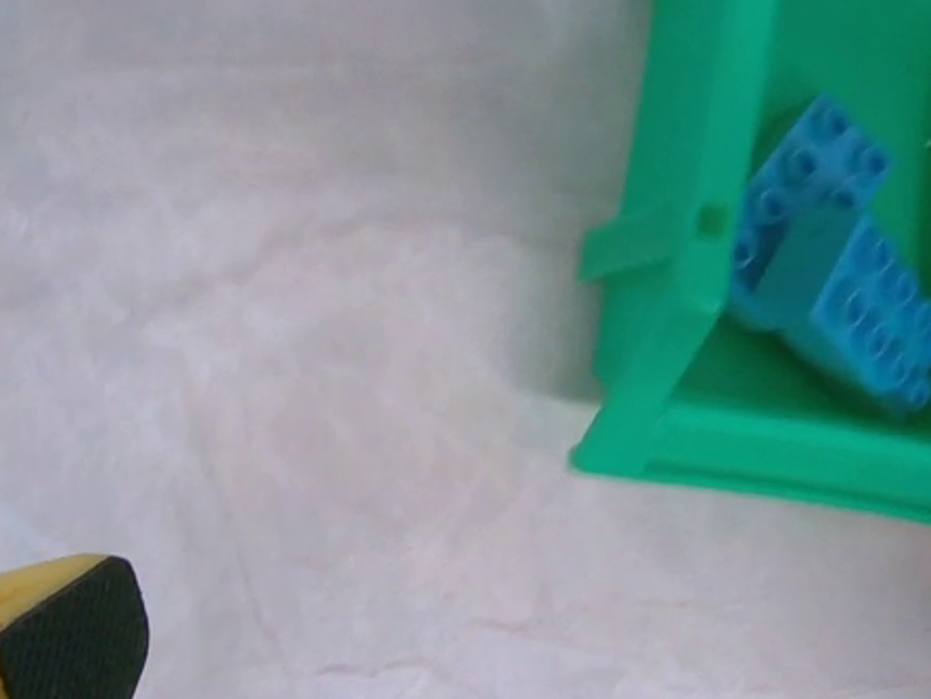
**Forward distance along the approach axis, fingertips to the green bin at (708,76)? A rough figure will do.**
About 0.10 m.

**is the green bin more right than the gripper fingers**
Yes.

**camera view, up or down, to get the fingers pointed at the green bin**
Direction: up.

